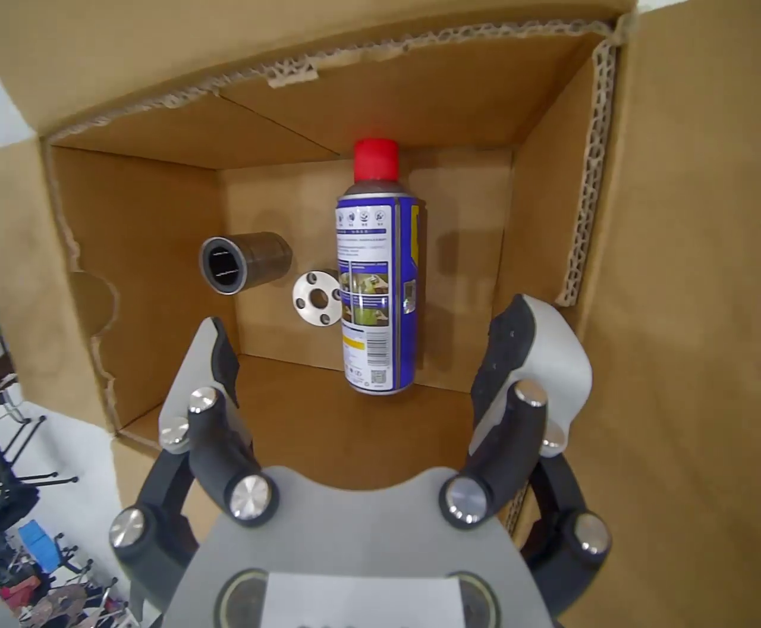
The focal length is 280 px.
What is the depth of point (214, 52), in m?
0.089
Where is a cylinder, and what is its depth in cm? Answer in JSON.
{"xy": [243, 263], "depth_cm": 23.1}
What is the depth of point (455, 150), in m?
0.215
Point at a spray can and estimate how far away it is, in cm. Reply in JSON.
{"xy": [377, 280], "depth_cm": 20.3}
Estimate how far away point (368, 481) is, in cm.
20.1
